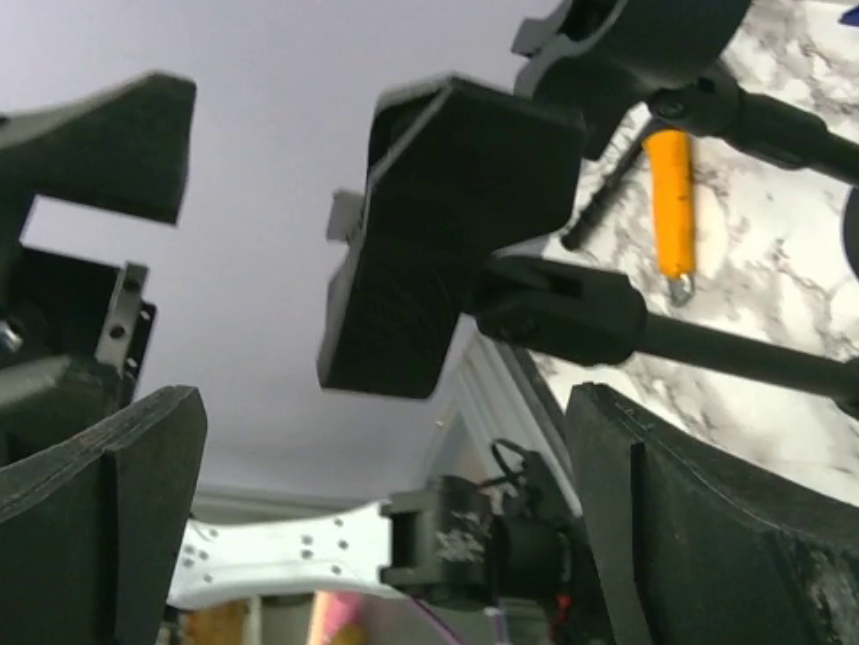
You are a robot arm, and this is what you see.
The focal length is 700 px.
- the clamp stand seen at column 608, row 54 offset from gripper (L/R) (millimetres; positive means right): 69
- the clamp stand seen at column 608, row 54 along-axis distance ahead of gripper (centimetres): 12
